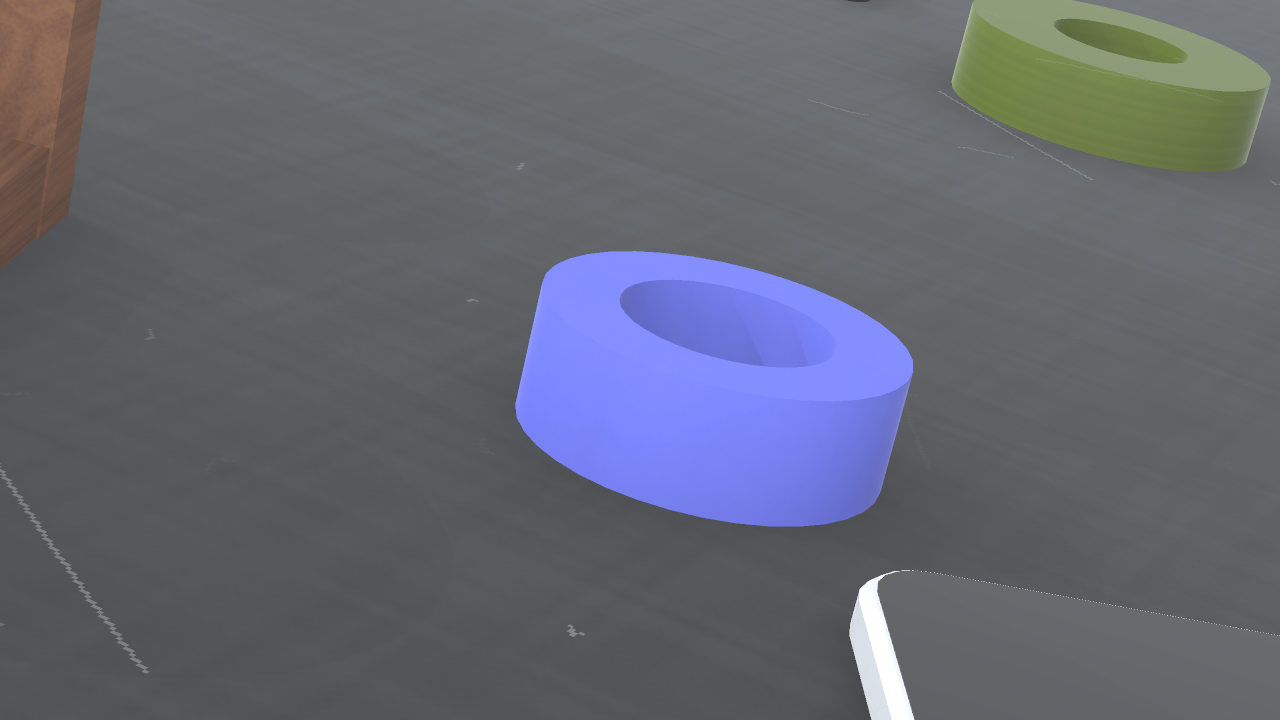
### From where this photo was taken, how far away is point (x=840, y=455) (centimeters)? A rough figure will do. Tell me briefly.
39 cm, roughly.

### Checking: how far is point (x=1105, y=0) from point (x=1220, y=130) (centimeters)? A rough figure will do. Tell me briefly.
About 17 cm, straight-line.

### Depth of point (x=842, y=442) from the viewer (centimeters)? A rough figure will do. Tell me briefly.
39 cm.

